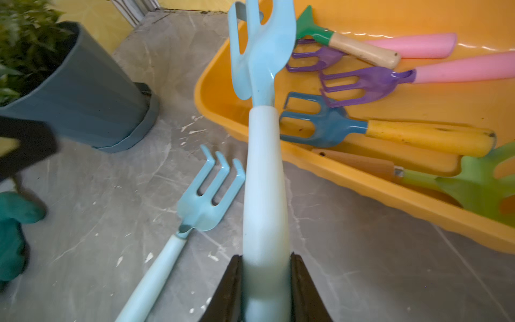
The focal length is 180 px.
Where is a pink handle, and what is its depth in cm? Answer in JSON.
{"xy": [424, 46], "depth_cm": 22.4}
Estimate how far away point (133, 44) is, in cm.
44.9
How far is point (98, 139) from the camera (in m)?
0.27
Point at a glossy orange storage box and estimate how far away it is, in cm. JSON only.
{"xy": [378, 22], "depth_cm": 26.2}
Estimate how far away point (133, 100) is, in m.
0.28
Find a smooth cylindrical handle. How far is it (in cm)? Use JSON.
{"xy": [138, 305], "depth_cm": 18.4}
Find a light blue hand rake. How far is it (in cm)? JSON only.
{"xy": [201, 215], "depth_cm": 21.9}
